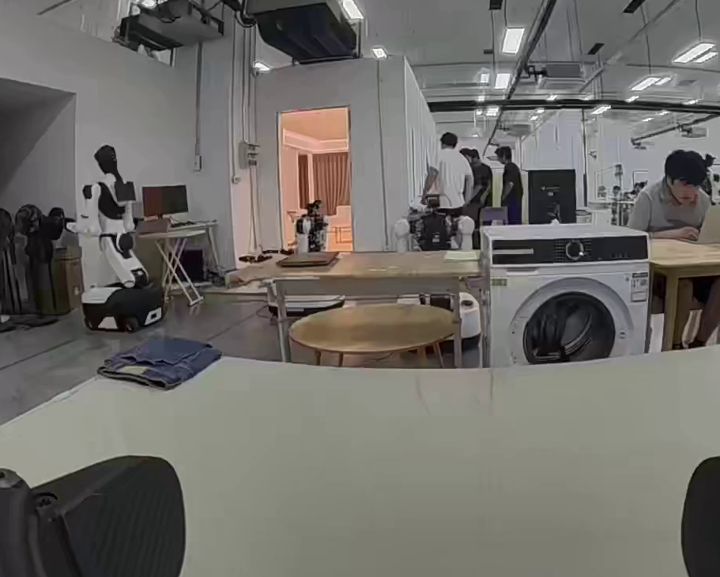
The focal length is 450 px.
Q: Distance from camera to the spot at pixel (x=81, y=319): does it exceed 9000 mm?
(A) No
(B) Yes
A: A
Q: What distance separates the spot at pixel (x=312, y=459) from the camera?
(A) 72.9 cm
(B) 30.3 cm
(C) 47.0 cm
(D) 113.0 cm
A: A
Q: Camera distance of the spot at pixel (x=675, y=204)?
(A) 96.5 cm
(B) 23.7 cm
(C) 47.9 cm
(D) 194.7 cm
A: D
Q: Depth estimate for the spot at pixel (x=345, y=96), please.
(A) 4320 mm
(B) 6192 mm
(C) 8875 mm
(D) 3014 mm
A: B
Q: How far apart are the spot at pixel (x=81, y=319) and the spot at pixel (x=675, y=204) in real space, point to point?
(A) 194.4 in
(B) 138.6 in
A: A
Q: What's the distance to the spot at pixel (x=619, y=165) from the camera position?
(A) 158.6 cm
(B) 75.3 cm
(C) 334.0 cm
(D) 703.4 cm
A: D
